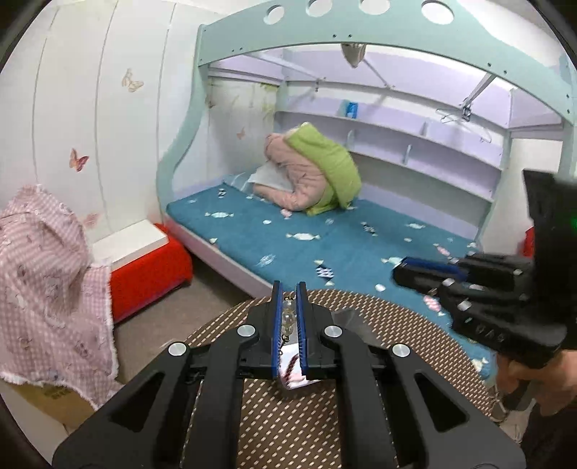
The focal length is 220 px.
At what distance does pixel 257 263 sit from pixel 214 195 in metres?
0.757

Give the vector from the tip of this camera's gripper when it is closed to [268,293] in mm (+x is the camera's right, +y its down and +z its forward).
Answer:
(-82, 219, 760)

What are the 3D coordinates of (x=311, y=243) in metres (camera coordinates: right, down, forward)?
(0.112, 0.055, 1.109)

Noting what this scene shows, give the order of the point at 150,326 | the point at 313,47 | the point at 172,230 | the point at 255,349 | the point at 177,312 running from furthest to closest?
the point at 313,47 > the point at 172,230 > the point at 177,312 > the point at 150,326 > the point at 255,349

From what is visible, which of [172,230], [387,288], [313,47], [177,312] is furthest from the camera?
[313,47]

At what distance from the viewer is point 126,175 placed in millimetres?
1000

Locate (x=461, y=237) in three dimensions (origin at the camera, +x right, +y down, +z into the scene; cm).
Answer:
(130.0, 4.2, 129.0)

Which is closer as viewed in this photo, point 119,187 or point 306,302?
point 306,302

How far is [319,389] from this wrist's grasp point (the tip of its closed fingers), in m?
0.208

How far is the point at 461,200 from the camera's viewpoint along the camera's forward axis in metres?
1.241

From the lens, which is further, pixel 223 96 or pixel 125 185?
pixel 223 96

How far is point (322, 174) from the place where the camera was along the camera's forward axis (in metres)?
1.303

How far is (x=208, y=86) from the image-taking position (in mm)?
1185

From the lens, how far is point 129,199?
1073mm

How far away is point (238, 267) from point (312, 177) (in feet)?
2.278

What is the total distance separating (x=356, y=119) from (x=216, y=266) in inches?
52.93

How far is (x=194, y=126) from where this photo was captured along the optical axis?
1238 mm

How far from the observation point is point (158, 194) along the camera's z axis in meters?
1.225

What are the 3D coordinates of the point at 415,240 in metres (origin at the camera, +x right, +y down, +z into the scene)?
(0.792, 0.048, 1.225)

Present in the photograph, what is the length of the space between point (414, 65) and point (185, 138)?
1.687 meters

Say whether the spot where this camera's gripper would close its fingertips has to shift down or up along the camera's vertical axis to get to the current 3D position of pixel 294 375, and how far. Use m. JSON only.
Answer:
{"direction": "down", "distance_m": 0.174}

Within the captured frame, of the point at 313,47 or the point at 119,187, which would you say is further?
the point at 313,47

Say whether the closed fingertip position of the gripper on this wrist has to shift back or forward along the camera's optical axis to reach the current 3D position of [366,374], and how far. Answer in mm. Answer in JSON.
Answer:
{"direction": "back", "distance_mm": 77}

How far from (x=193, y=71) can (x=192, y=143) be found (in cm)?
50.4

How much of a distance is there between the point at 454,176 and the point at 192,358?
5.575ft

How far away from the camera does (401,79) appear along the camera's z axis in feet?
3.815

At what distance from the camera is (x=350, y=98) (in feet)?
4.799
